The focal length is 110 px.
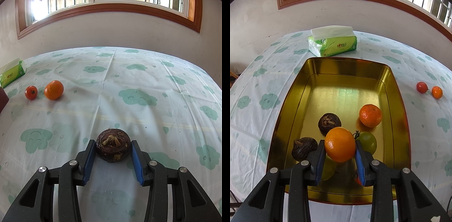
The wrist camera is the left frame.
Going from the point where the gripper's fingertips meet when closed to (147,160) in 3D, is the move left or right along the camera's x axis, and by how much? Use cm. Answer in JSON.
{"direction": "right", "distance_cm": 2.9}

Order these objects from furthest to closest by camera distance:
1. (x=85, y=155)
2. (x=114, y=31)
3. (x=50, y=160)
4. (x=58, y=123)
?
(x=114, y=31) > (x=58, y=123) > (x=50, y=160) > (x=85, y=155)

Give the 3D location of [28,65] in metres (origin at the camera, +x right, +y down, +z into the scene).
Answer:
(-0.420, -0.237, 0.374)

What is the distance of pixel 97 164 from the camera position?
0.109 m

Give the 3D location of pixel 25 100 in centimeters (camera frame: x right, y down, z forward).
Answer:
(-20.2, -2.7, 19.0)

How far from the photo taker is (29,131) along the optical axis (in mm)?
136

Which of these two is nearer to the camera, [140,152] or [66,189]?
[66,189]

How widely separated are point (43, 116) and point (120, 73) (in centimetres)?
19.7

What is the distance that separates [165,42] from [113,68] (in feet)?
1.807

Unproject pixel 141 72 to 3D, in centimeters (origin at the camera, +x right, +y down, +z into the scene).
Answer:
(8.0, -10.4, 25.8)

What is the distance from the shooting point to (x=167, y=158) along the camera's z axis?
0.111 m

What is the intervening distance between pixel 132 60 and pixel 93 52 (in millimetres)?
177

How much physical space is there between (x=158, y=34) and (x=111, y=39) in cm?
31.2

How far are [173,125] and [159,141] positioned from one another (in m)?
0.042

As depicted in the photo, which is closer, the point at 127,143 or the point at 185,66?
the point at 127,143

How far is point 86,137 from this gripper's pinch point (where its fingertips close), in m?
0.037

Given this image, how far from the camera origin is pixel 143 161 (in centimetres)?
7.7

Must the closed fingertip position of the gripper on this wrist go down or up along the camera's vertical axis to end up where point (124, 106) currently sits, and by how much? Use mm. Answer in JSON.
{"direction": "up", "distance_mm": 50}

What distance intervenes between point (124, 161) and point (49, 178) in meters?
0.083

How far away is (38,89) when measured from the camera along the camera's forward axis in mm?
215

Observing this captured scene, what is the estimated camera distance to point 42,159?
0.108 meters

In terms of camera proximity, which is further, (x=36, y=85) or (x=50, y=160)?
(x=36, y=85)

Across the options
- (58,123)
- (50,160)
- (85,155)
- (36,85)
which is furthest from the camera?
(36,85)

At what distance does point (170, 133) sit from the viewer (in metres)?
0.136

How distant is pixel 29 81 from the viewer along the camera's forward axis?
0.820 ft

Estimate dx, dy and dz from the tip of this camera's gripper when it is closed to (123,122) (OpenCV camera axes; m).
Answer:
(0.015, -0.026, 0.022)

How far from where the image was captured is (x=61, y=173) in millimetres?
59
